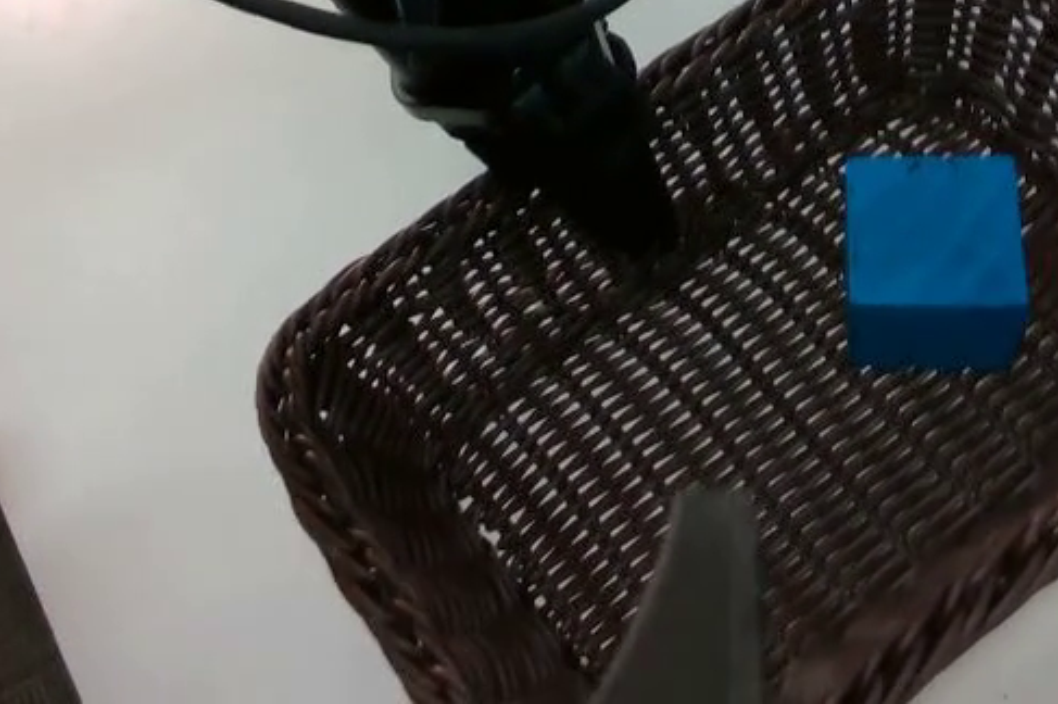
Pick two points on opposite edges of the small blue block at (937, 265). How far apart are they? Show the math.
Actual size: about 8.3 cm
Edge pixels: (937, 157), (937, 370)
Size in pixels = 370 - 157 = 213 px
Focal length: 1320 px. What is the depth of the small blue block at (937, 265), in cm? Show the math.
Depth = focal length * actual size / size in pixels = 1320 * 8.3 / 213 = 51.4 cm
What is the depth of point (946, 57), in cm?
59.4
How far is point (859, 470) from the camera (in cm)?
50.2
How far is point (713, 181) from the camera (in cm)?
55.9
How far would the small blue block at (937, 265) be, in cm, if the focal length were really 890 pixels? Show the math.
Depth = focal length * actual size / size in pixels = 890 * 8.3 / 213 = 34.7 cm
